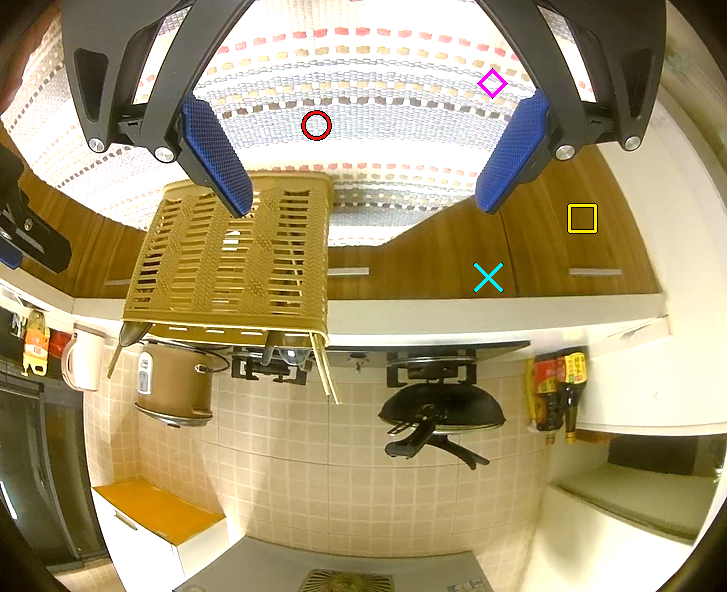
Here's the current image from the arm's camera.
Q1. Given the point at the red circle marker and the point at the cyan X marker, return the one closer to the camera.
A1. point at the red circle marker

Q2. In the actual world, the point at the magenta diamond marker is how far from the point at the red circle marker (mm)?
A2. 138

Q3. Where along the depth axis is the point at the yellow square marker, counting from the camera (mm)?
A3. 411

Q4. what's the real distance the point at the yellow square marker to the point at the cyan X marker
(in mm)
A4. 268

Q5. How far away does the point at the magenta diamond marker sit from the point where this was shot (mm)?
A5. 144

